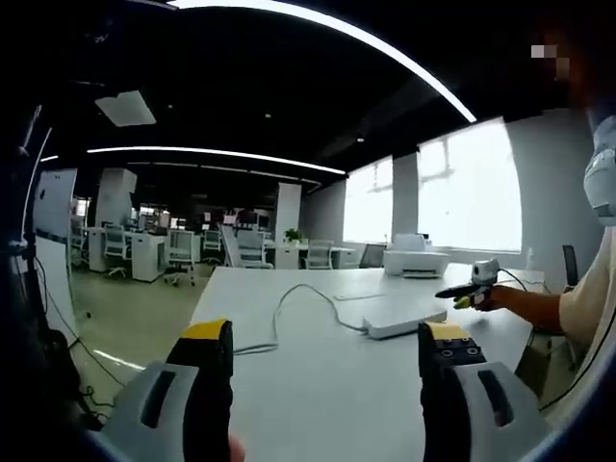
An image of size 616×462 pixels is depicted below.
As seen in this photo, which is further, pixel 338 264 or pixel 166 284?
pixel 338 264

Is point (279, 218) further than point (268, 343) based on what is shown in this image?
Yes

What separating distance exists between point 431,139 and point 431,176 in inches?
25.35

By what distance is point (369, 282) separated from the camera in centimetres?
98.3

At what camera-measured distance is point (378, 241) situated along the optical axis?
396.5cm

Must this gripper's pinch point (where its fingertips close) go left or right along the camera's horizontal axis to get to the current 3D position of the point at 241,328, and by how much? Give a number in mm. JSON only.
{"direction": "left", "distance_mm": 171}

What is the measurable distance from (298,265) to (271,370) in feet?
10.78

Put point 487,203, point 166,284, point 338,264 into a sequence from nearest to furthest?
point 487,203
point 166,284
point 338,264

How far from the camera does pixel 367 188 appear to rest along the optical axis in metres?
4.44

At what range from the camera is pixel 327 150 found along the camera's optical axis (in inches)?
159.96

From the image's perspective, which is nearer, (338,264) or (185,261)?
(185,261)

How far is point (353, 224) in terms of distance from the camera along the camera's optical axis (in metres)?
4.80

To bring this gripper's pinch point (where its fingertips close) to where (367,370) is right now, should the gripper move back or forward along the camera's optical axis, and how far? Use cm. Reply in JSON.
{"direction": "forward", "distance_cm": 13.8}

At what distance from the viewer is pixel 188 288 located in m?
2.59

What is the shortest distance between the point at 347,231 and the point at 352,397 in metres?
4.83

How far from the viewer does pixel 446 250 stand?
252.1cm

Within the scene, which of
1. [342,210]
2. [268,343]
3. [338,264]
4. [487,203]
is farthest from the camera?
[342,210]

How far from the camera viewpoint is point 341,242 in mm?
5210

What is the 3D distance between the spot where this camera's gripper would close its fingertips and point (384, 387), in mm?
215

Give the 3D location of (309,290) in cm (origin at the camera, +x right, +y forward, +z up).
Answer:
(-5.1, 76.7, -23.4)

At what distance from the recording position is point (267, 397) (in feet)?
0.60

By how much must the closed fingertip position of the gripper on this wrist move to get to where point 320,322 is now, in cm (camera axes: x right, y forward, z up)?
(-0.1, 33.5, -17.6)

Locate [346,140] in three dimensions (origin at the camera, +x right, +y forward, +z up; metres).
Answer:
(0.445, 3.547, 1.706)

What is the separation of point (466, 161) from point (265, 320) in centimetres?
314.6

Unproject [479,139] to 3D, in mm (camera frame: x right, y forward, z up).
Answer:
(2254, 2019, 1307)

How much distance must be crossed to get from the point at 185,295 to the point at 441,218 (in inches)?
154.55

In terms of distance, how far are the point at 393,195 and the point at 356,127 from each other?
143.6 cm
